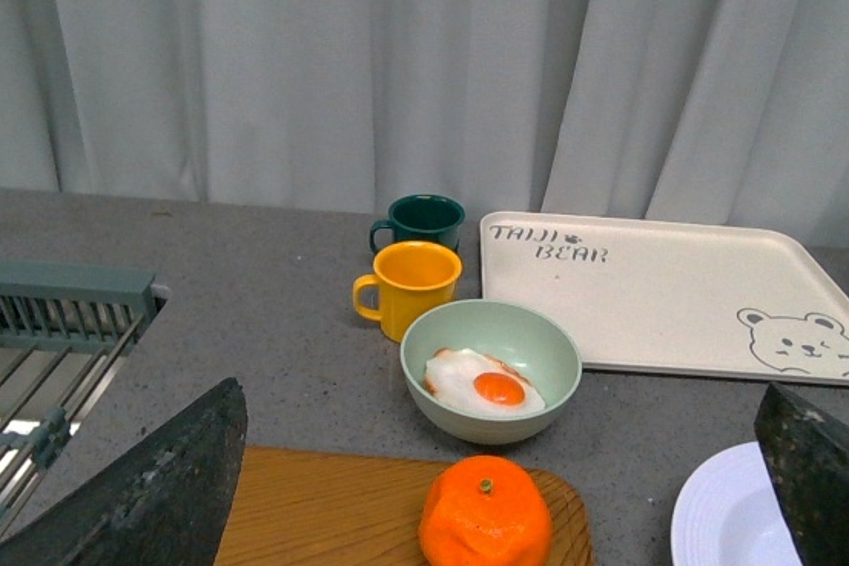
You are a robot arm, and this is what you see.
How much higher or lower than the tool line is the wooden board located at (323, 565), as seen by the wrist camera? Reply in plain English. That's 24.5cm down, gripper frame.
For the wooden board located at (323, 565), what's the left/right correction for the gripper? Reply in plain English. Around 7.7cm to the left.
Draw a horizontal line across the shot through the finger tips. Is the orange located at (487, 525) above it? No.
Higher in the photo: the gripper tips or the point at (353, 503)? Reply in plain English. In the photo, the gripper tips appear higher than the point at (353, 503).
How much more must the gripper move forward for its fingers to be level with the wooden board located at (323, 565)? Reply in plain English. About 14.5cm along the axis.
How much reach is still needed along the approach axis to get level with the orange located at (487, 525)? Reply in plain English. 13.6cm or so.
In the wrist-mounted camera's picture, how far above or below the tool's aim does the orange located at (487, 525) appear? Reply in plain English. It's 19.9cm down.
